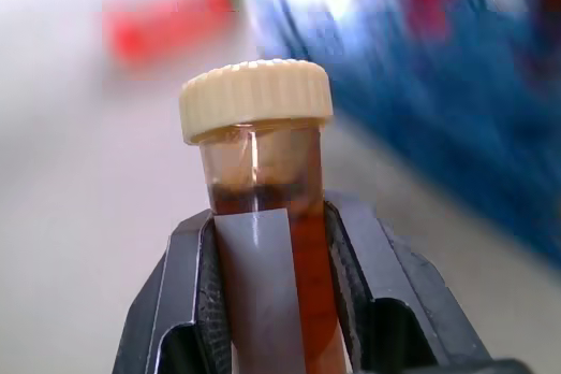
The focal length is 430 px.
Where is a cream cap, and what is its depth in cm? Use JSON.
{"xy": [247, 92], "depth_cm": 7.8}
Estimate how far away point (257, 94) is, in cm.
7.8
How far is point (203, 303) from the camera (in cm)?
7.0
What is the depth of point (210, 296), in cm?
7.6
